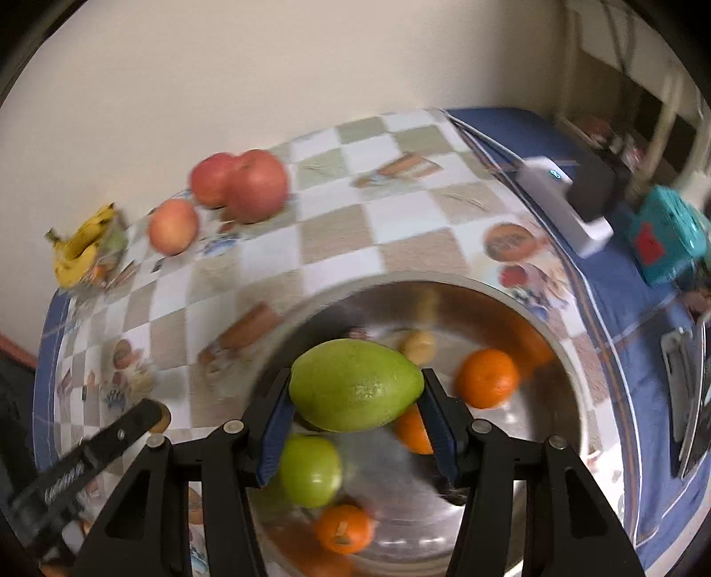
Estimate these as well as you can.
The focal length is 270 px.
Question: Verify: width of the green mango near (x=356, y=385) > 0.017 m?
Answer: yes

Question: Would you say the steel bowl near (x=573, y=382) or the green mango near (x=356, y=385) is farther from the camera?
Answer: the steel bowl

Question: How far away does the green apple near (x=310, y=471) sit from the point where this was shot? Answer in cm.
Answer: 13.8 cm

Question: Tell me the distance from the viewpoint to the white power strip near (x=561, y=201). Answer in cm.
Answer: 19.0 cm

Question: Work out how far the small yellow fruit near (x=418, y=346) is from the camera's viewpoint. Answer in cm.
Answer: 17.2 cm

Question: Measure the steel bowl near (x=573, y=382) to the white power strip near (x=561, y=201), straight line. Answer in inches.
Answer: 6.7 in

